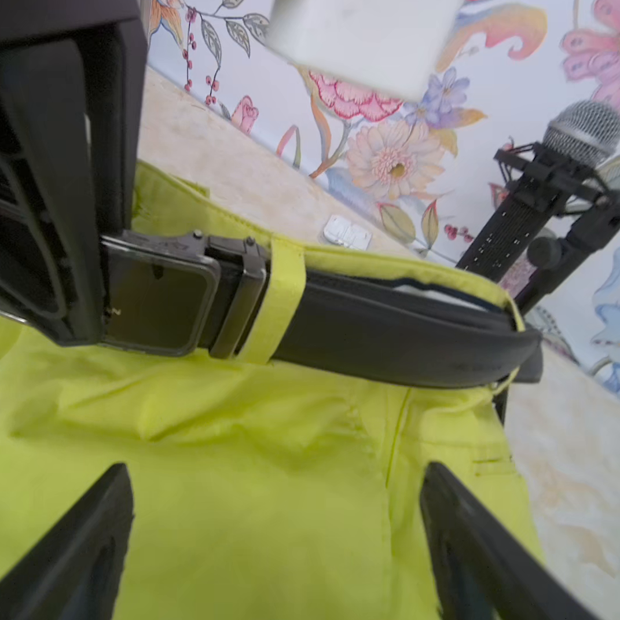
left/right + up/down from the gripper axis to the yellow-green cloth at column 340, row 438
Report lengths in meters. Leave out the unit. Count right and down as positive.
(0.032, 0.074)
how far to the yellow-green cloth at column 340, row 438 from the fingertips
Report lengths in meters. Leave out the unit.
0.114
